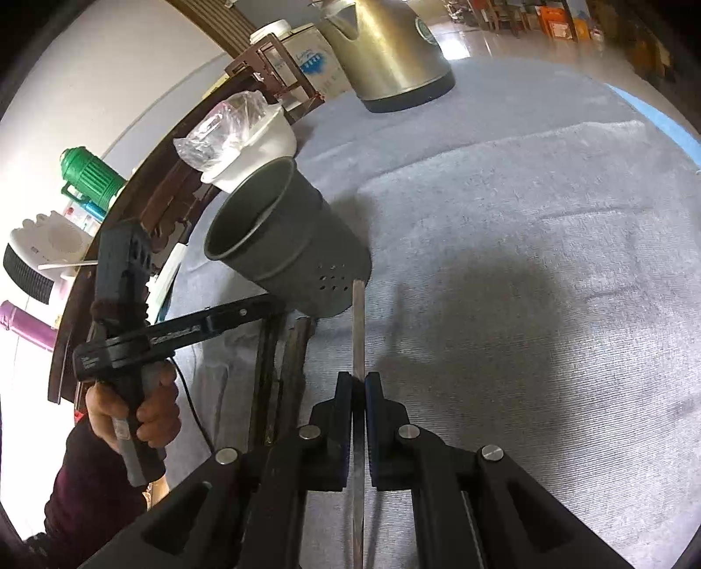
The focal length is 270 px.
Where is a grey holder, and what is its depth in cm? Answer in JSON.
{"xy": [276, 230], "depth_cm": 13.2}
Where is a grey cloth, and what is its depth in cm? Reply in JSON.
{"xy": [526, 216], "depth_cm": 15.7}
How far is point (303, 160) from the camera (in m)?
0.358
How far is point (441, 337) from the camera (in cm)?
15.8
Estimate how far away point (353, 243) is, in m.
0.188
